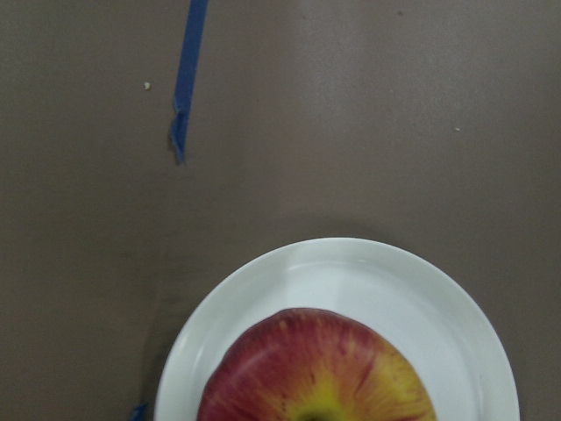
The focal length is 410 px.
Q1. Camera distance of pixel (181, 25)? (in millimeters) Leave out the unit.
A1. 237

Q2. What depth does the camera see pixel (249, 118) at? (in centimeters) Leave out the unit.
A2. 23.6

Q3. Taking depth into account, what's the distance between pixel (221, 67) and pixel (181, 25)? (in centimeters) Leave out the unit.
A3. 3.4

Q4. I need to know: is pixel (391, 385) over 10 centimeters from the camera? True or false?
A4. True

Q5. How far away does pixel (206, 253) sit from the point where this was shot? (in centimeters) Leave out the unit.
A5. 22.5

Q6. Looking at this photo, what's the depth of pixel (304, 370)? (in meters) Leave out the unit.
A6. 0.143

